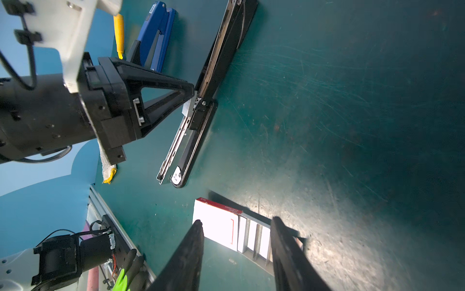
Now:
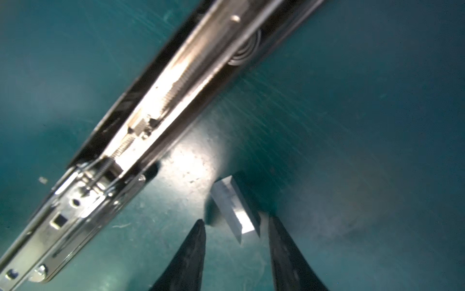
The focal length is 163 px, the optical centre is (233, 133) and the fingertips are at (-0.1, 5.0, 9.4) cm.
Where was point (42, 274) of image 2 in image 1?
[178, 177]
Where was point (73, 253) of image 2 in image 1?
[192, 158]
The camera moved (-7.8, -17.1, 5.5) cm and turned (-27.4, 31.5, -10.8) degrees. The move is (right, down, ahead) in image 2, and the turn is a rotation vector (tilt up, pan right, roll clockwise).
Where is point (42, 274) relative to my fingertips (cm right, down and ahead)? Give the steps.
Match in image 1: (178, 177)
Lens distortion: small
Without the rotation = (178, 177) rotated by (27.4, -31.5, 10.8) degrees = (33, 69)
Disparity in y = 69 − 274 = -205 px
Pixels from centre = 69 − 133 = -64 px
Depth = (focal length × move down − pixels from centre × move ahead) / disparity = (163 × (-17.1) − (-64) × 5.5) / (-205) = (-2787.3 − (-352)) / (-205) = -2435.3 / (-205) = 11.9 cm
Right of the camera ≈ -13.9 cm
Down from the camera ≈ 9.6 cm
From the fingertips = (right, down, depth) − fingertips = (-13.9, 9.6, 11.9) − (-0.1, 5.0, 9.4) = (-13.8, 4.6, 2.5) cm
Would the fingertips close on that exact spot? no
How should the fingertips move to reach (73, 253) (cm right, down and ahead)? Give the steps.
Match in image 1: (192, 158)
Lens distortion: small
Without the rotation = (192, 158) rotated by (27.4, -31.5, 10.8) degrees = (59, 45)
Disparity in y = 45 − 253 = -208 px
Pixels from centre = 45 − 133 = -88 px
Depth = (focal length × move down − pixels from centre × move ahead) / disparity = (163 × (-17.1) − (-88) × 5.5) / (-208) = (-2787.3 − (-484)) / (-208) = -2303.3 / (-208) = 11.1 cm
Right of the camera ≈ -10.9 cm
Down from the camera ≈ 7.7 cm
From the fingertips = (right, down, depth) − fingertips = (-10.9, 7.7, 11.1) − (-0.1, 5.0, 9.4) = (-10.8, 2.7, 1.7) cm
Would the fingertips close on that exact spot? no
